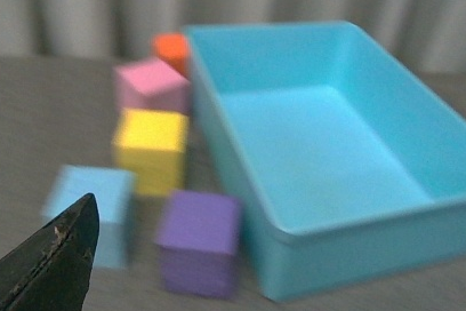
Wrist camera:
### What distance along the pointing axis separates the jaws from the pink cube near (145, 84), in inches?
14.8 inches.

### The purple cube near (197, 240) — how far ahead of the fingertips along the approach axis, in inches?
About 6.6 inches.

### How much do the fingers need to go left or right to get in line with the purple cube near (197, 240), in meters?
I'd say 0.040 meters left.

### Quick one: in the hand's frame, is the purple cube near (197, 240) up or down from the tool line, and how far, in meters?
It's 0.190 meters down.

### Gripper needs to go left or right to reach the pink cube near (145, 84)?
Confirmed: left.

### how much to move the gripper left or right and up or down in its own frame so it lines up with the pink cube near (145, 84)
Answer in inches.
Move 4.5 inches left and 6.5 inches down.

